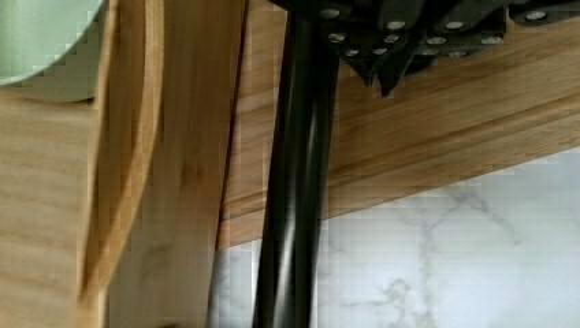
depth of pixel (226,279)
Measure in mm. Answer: Roughly 243 mm.
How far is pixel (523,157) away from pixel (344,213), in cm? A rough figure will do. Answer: Around 9 cm, point to point.
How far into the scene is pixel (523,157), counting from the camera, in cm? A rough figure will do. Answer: Estimated at 21 cm.
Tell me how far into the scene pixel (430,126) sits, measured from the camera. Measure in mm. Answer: Roughly 218 mm.
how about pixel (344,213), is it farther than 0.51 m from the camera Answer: No
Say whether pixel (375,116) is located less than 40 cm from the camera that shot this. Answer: Yes
